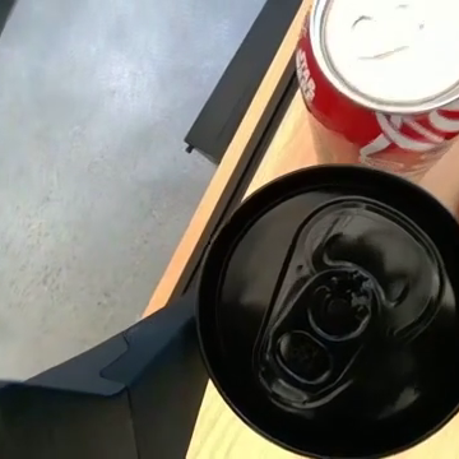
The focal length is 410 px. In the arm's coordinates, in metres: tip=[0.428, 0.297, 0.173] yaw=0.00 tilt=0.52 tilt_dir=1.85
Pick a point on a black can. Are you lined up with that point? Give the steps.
Black can: at (344, 310)
Spot straight below the gripper: (313, 306)
Gap right in the picture ≈ 0.008 m
Gap up in the picture ≈ 0.000 m
Picture right, in the arm's axes = (cos(yaw), sin(yaw)) = (cos(0.00), sin(0.00)) = (1.000, 0.000)
Picture up, in the arm's axes = (-sin(yaw), cos(yaw)) = (0.000, 1.000)
Move = gap right * picture right + gap up * picture up = 0.008 * (1.000, 0.000) + 0.000 * (0.000, 1.000) = (0.008, 0.000) m
Goal = tip + move = (0.428, 0.297) + (0.008, 0.000) = (0.436, 0.297) m
Distance to move = sqrt(0.008^2 + 0.000^2) = 0.008 m
Lined up (within 0.02 m)? 0.008 < 0.02, so yes
